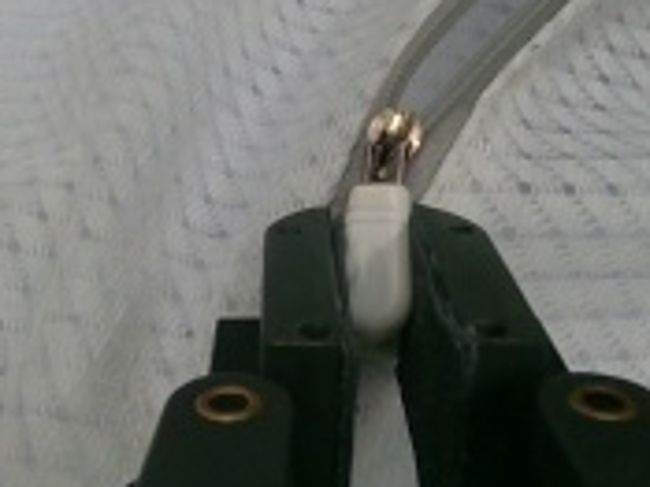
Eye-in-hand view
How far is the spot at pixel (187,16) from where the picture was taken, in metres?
0.174
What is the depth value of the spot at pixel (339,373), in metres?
0.078
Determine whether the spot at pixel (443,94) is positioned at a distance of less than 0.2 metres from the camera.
Yes.
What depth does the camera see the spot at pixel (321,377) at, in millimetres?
77
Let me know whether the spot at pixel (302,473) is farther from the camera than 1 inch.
Yes.
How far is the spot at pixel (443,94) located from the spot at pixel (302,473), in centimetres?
7.7
